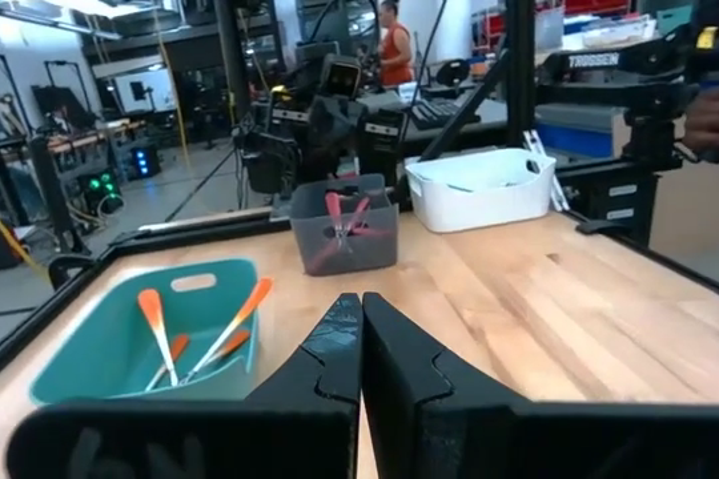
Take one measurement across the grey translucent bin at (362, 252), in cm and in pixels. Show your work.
Physical size: about 13.2 cm
Edges: (295, 233), (398, 217)
Apparent size = sqrt((398 - 295)^2 + (233 - 217)^2) = 104 px
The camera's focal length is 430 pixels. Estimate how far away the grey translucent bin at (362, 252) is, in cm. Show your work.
Distance from the camera = focal length * physical size / apparent size = 430 * 13.2 / 104 = 54.6 cm
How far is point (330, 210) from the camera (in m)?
0.675
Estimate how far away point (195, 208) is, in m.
3.356
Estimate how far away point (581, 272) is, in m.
0.467
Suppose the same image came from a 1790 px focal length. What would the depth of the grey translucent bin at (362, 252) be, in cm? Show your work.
Distance from the camera = focal length * physical size / apparent size = 1790 * 13.2 / 104 = 227.2 cm
